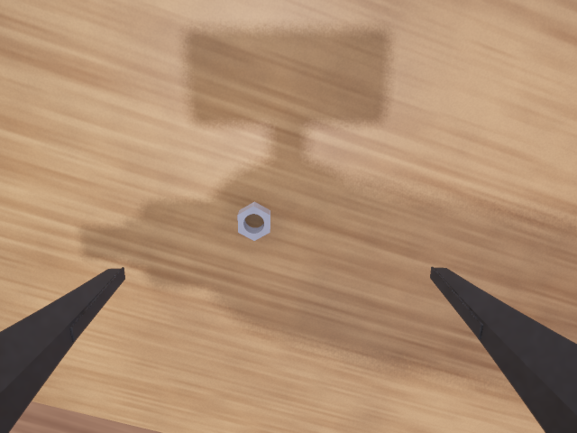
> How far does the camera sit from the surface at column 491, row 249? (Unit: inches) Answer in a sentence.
Relative to the camera, the surface at column 491, row 249 sits at a depth of 6.9 inches.
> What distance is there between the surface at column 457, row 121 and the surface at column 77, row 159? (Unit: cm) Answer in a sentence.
As the crow flies, the surface at column 457, row 121 to the surface at column 77, row 159 is 15.0 centimetres.
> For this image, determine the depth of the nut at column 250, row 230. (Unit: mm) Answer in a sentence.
From where the picture was taken, the nut at column 250, row 230 is about 166 millimetres away.
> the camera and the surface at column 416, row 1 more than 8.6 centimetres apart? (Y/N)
Y.
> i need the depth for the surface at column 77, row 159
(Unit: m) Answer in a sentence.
Measured from the camera, the surface at column 77, row 159 is 0.161 metres away.
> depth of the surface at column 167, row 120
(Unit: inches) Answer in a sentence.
The range from the camera to the surface at column 167, row 120 is 6.2 inches.
